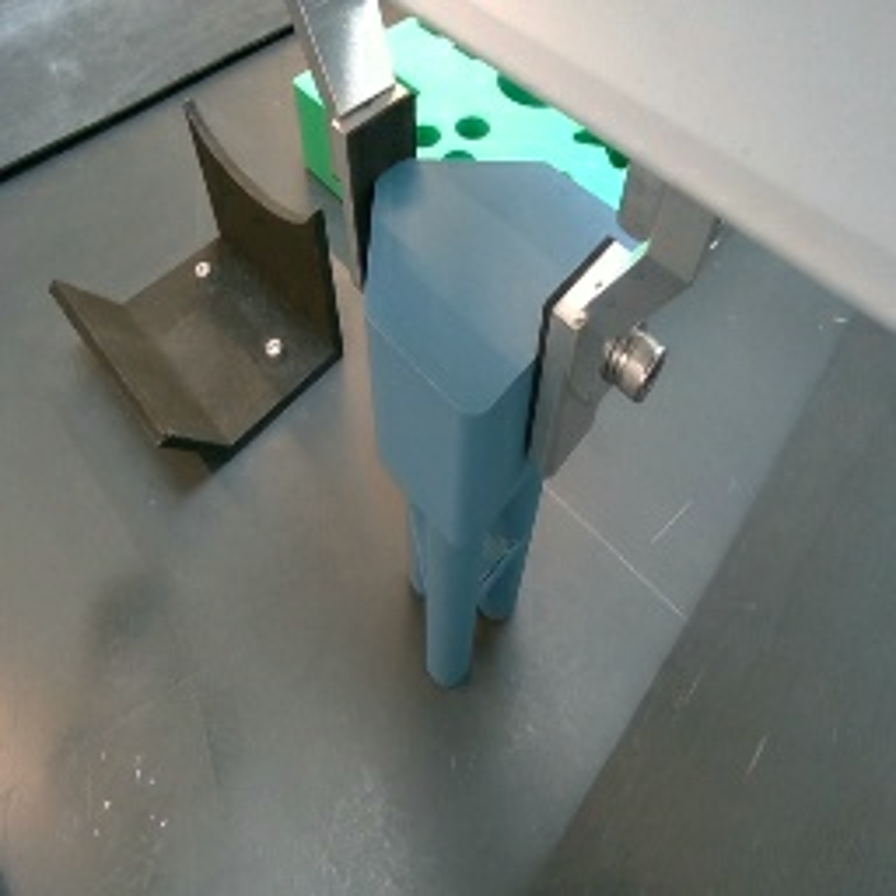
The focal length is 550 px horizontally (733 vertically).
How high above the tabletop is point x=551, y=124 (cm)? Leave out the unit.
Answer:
4.9
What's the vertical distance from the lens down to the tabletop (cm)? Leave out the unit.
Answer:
23.0
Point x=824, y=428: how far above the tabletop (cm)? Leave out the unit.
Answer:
2.0
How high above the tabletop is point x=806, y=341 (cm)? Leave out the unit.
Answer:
0.0
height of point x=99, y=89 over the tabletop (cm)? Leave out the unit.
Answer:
1.8
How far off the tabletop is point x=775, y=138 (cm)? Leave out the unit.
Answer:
19.8
